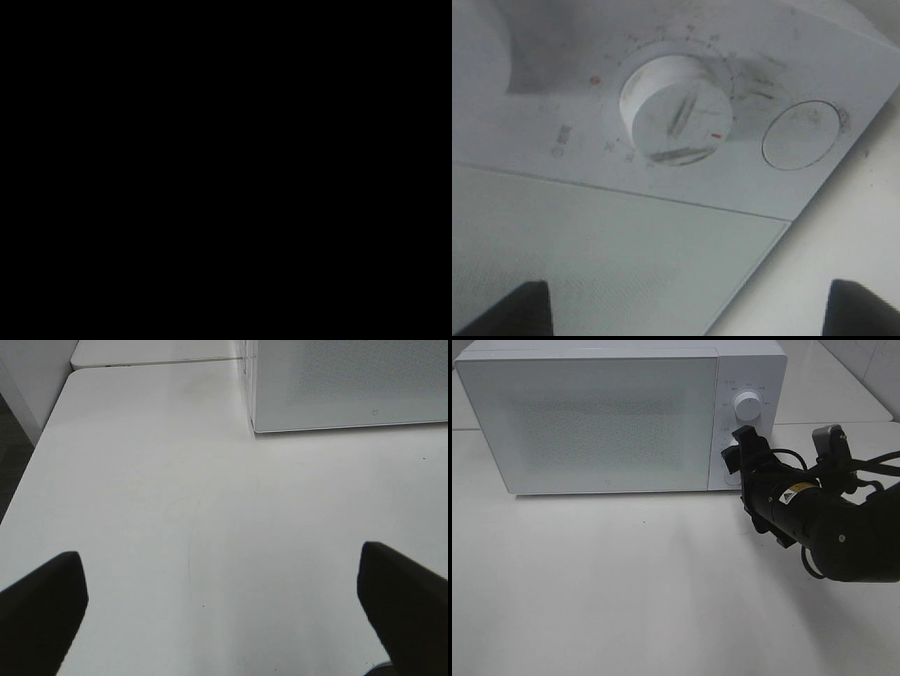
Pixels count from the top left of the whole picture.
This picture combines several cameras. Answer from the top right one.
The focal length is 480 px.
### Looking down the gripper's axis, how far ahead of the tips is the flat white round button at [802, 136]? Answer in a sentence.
Projected onto the approach axis, the distance from the fingertips to the flat white round button at [802, 136] comes to 97 mm.

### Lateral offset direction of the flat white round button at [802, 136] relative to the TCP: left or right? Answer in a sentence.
To grasp the flat white round button at [802, 136], the jaws have to slide right.

